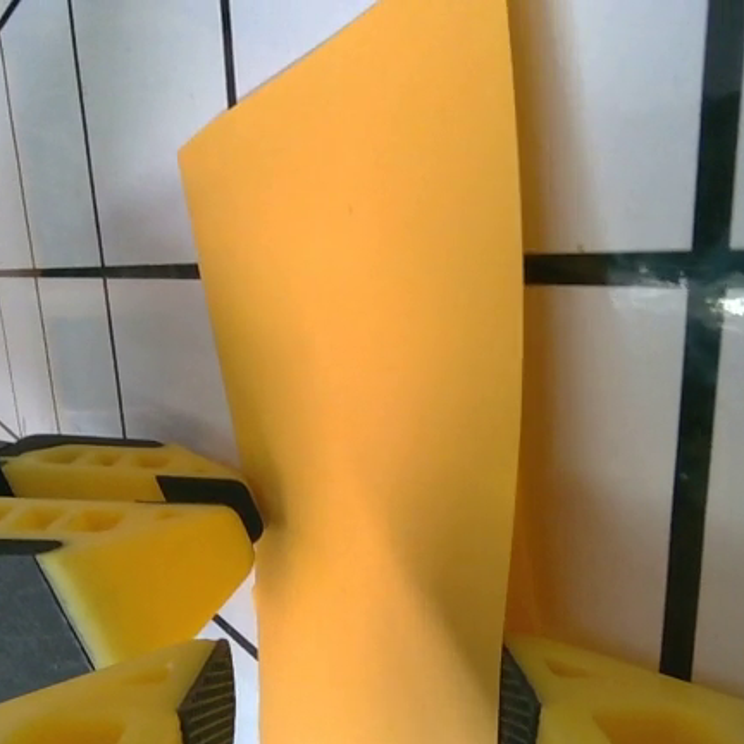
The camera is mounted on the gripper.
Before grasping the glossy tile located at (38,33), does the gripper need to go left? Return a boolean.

true

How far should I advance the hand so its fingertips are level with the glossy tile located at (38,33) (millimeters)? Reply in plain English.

Approximately 206 mm.

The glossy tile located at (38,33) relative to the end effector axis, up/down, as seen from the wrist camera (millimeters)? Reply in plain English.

Jog 89 mm up.

